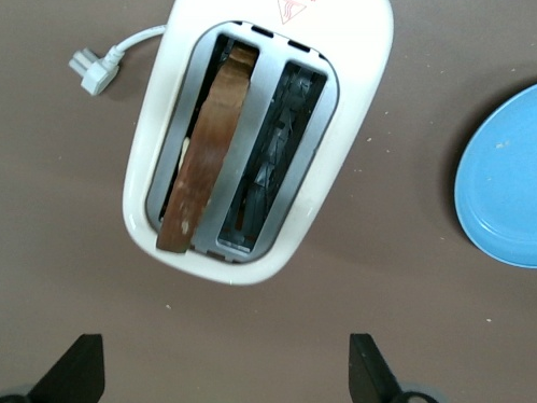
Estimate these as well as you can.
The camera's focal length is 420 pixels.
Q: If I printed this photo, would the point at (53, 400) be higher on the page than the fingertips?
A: no
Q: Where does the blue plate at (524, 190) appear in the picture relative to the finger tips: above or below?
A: above
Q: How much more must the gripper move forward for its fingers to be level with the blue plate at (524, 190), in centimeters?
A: 25.3
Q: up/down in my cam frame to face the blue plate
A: up
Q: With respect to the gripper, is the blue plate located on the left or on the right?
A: right
